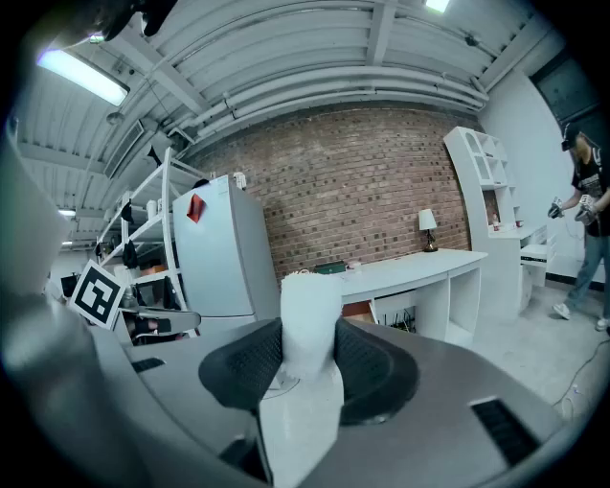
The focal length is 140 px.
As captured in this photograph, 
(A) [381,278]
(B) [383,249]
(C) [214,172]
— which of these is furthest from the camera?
(C) [214,172]

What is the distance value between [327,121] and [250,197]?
126.1cm

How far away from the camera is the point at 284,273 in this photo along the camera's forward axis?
1.438 m

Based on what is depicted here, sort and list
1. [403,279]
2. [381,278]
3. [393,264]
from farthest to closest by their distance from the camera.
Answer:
[393,264] > [381,278] > [403,279]

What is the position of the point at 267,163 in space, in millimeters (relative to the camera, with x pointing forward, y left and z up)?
(1450, 412, 881)

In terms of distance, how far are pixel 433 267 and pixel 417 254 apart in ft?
1.708

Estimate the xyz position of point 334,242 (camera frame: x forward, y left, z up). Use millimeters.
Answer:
(1374, -286, 19)

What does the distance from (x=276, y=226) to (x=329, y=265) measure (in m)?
0.650

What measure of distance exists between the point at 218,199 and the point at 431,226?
1744 millimetres

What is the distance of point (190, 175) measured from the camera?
1.152m

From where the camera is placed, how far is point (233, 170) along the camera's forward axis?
1.506 meters

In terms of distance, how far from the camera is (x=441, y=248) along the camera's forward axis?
1134 millimetres

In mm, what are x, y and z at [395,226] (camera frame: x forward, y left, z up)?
(1299, -896, 174)

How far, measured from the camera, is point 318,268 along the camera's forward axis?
1.242 meters

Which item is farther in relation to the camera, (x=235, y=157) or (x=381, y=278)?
(x=235, y=157)

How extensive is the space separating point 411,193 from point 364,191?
0.528m

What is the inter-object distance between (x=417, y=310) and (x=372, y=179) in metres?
1.380

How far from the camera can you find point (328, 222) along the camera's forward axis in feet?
4.521

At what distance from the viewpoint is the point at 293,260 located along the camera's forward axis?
1.424m

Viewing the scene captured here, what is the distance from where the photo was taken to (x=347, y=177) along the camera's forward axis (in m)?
1.351

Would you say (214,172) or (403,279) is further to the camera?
(214,172)

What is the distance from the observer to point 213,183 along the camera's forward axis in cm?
82.3

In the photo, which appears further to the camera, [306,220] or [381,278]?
[306,220]
